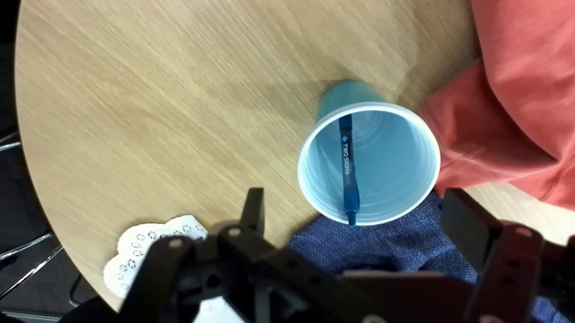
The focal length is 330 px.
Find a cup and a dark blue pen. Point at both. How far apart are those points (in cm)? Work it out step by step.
Cup: pixel (396, 148), depth ≈ 26.4 cm
Dark blue pen: pixel (350, 182), depth ≈ 24.9 cm
Difference in the image plane ≈ 4.7 cm
Depth difference = 26.4 - 24.9 = 1.5 cm
Distance = √(difference in the image plane² + depth difference²) = √(4.7² + 1.5²) = 4.9 cm
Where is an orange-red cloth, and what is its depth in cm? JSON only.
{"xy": [497, 115], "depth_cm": 27.9}
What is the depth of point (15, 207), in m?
1.350
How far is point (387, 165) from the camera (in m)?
0.268
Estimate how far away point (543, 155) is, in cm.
25.0
